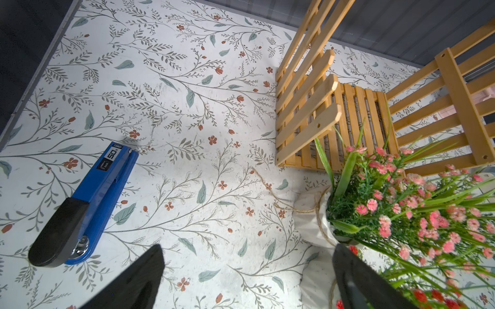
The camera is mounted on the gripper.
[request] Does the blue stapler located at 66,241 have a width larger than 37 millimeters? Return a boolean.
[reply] true
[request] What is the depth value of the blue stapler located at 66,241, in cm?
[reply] 18 centimeters
